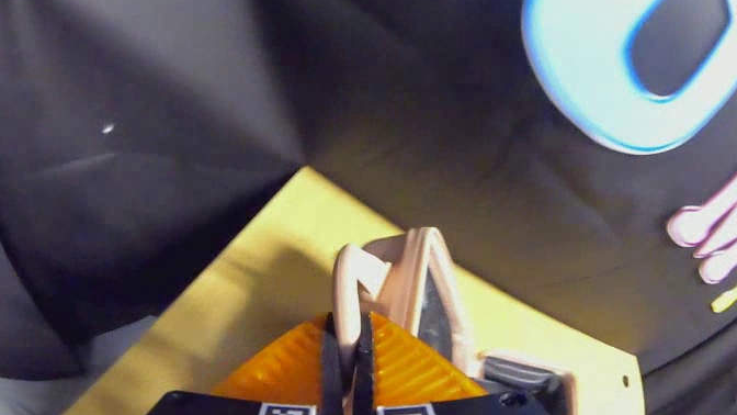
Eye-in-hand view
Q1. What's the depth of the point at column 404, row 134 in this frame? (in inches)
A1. 16.8 in

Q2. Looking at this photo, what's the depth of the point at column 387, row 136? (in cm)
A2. 43.9 cm

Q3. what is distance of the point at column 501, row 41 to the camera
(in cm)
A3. 29.2 cm

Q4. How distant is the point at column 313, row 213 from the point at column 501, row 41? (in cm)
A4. 33.4 cm

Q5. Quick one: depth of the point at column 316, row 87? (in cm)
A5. 41.1 cm

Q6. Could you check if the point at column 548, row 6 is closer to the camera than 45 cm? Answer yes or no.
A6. Yes

